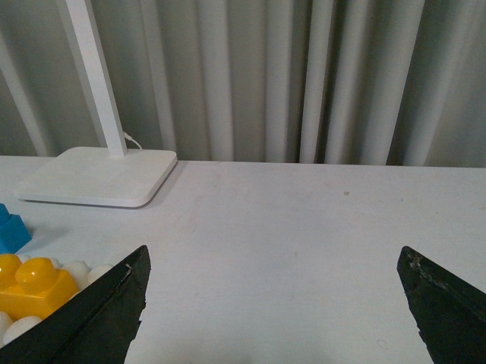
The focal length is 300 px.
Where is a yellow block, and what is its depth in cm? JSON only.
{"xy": [36, 288], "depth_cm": 22.6}
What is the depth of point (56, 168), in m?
0.504
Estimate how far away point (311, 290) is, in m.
0.302
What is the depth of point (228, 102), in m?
0.528
